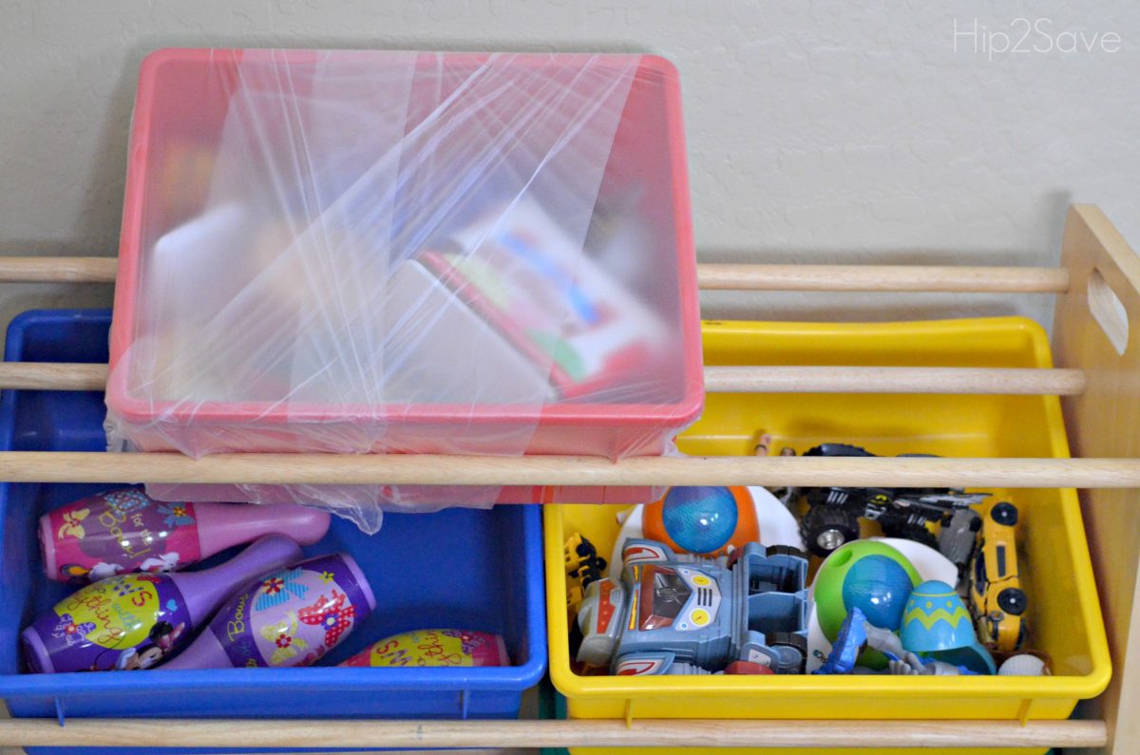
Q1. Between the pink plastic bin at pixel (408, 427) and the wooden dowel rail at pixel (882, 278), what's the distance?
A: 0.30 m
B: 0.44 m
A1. B

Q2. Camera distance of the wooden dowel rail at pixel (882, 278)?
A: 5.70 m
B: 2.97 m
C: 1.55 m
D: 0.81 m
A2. C

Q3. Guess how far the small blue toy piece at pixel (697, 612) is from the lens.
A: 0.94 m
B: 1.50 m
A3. B

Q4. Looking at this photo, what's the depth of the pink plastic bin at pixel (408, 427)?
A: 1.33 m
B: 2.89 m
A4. A

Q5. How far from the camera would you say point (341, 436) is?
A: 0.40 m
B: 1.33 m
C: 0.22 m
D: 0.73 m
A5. B

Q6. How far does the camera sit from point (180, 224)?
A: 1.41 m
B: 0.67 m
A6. A

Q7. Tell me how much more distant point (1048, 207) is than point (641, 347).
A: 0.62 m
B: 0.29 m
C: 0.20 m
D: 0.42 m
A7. B

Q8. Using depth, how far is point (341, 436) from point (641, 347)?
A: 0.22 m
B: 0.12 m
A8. A

